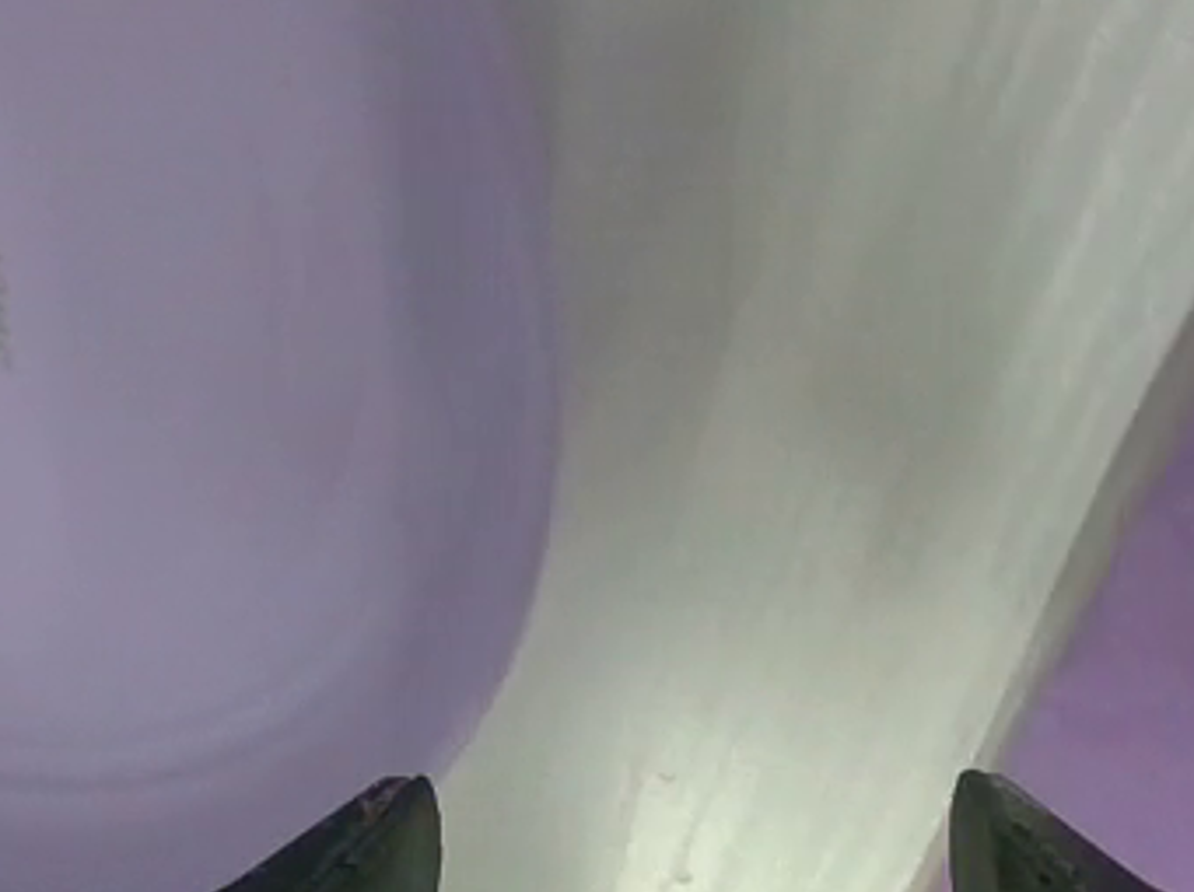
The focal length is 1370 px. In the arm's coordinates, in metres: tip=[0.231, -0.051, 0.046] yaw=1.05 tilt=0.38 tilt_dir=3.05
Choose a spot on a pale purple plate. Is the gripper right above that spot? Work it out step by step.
Pale purple plate: pixel (50, 362)
Spot straight below the gripper: (734, 651)
Offset right in the image ≈ -0.088 m
Offset up in the image ≈ 0.036 m
Image right, in the arm's axes = (cos(yaw), sin(yaw)) = (cos(1.05), sin(1.05)) = (0.498, 0.867)
Image up, in the arm's axes = (-sin(yaw), cos(yaw)) = (-0.867, 0.498)
Move = offset right × image right + offset up × image up = -0.088 × (0.498, 0.867) + 0.036 × (-0.867, 0.498) = (-0.075, -0.058) m
Target = tip + move = (0.231, -0.051) + (-0.075, -0.058) = (0.156, -0.109) m
Length of the move = √((-0.075)² + (-0.058)²) = 0.095 m
Lined up (within 0.02 m)? 0.095 ≥ 0.02, so no
